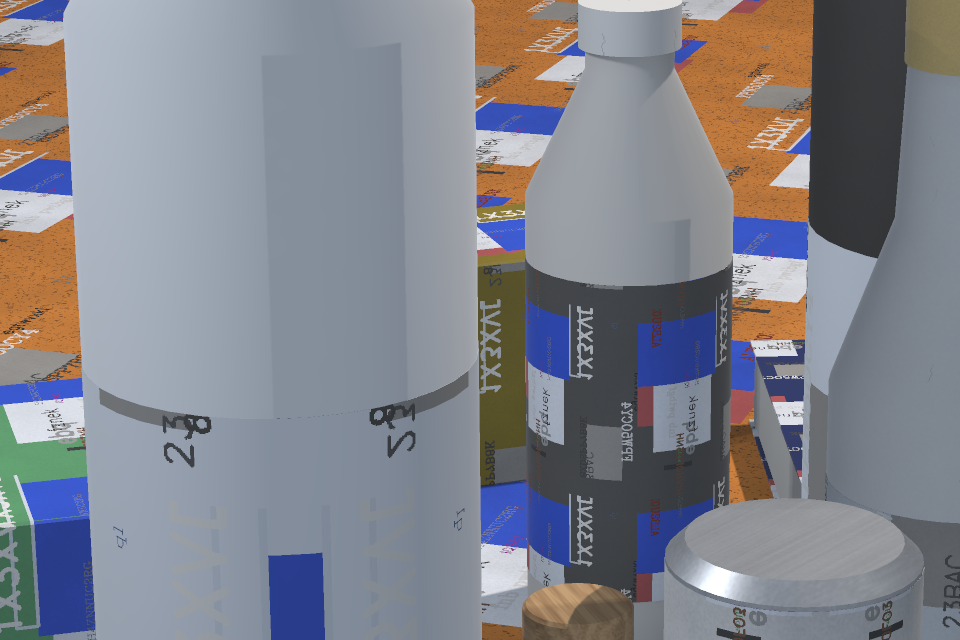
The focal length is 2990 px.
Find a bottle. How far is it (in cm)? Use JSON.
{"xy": [626, 317], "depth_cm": 85.5}
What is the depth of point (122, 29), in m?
0.609
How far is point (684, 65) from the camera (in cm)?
161.5
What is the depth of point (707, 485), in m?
0.881
